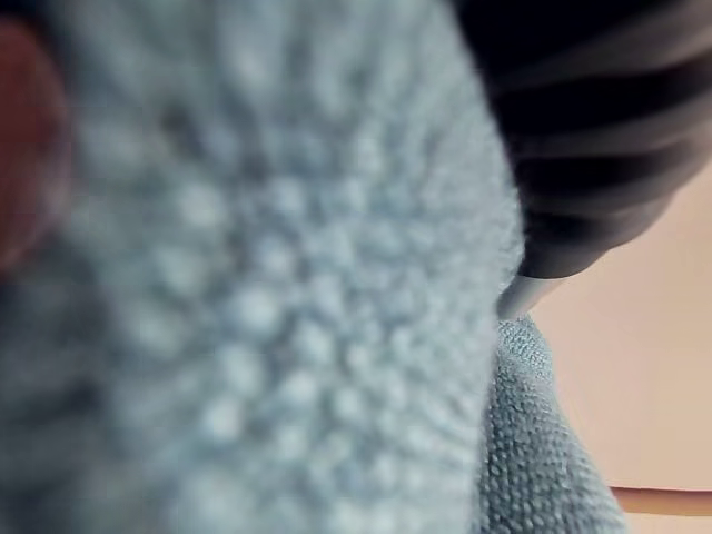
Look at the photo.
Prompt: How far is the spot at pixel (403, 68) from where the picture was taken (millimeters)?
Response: Approx. 63 mm.

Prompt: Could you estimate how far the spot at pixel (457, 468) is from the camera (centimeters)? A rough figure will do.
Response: Approx. 6 cm.

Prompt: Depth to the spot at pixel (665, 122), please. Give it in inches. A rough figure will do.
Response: Approx. 3 in.

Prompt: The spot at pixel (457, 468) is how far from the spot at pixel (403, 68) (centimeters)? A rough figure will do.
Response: Approx. 8 cm.

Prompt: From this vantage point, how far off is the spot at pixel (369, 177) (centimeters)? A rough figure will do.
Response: Approx. 6 cm.

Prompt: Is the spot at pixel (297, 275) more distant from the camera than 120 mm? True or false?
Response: False.

